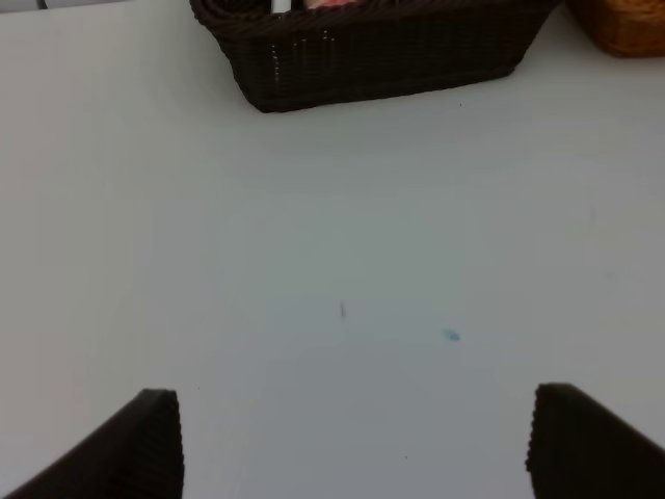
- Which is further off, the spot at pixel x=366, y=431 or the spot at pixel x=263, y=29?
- The spot at pixel x=263, y=29
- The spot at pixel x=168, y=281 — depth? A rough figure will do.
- 44 cm
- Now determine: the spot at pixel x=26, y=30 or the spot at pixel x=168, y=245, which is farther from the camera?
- The spot at pixel x=26, y=30
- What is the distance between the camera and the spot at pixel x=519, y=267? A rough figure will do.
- 45 cm
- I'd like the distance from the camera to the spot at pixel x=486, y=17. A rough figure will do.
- 48 cm
